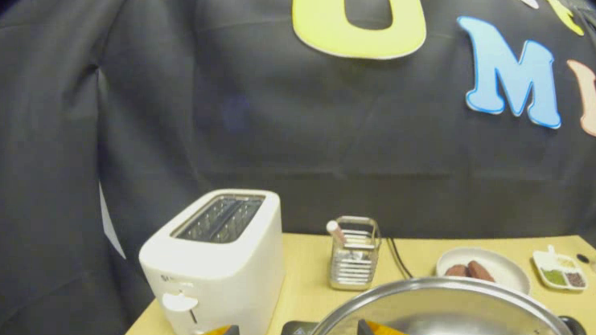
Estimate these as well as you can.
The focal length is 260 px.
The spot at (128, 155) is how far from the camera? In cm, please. 55.1 centimetres
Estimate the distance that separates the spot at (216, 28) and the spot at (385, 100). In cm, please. 43.3 centimetres
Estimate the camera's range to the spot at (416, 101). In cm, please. 52.5 centimetres
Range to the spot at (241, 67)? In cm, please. 52.4 centimetres
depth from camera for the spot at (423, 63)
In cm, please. 50.3 centimetres
